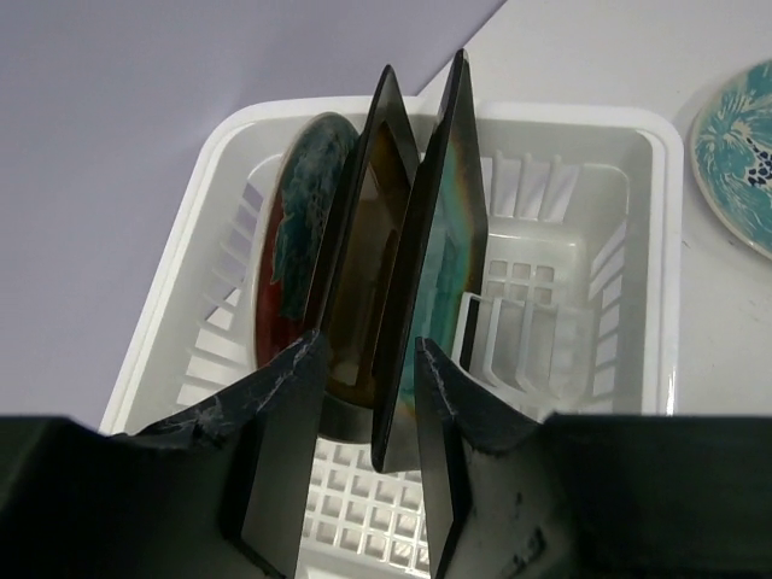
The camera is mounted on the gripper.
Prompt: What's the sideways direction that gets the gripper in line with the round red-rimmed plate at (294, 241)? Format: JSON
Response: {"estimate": "left"}

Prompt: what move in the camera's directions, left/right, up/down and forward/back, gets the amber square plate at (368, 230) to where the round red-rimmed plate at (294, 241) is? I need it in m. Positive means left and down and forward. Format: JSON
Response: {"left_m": 0.037, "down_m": 0.007, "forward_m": -0.012}

